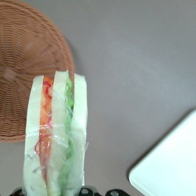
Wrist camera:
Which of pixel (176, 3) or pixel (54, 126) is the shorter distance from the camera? pixel (54, 126)
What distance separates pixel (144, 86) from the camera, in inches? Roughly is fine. 18 inches
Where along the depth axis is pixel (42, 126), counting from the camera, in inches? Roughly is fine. 6 inches
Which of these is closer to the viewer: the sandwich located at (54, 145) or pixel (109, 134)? the sandwich located at (54, 145)
